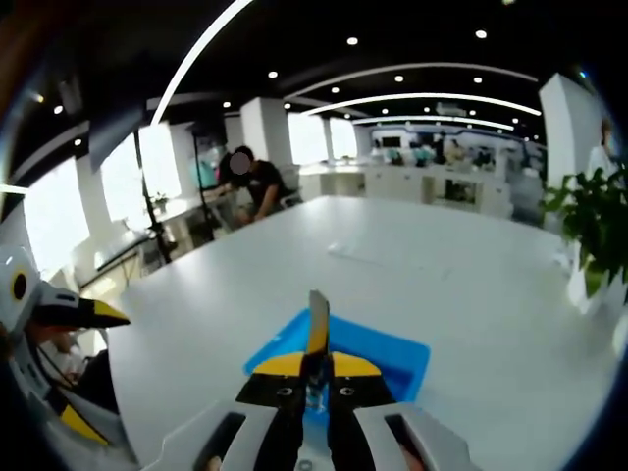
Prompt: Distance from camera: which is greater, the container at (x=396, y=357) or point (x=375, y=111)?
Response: point (x=375, y=111)

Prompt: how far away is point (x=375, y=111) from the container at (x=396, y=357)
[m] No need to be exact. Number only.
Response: 5.4

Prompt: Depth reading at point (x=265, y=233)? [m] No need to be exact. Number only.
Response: 0.7

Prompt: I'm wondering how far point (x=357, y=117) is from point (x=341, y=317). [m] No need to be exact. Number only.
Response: 5.4

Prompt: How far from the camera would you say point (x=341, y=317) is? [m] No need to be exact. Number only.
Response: 0.3

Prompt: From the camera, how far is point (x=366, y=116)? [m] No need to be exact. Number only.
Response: 4.3

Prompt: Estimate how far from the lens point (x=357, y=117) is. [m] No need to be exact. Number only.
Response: 4.4

